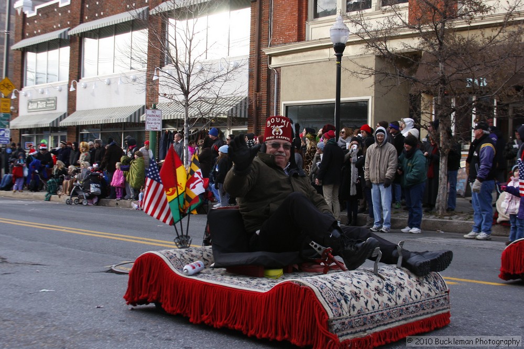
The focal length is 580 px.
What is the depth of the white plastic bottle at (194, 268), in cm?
500.8
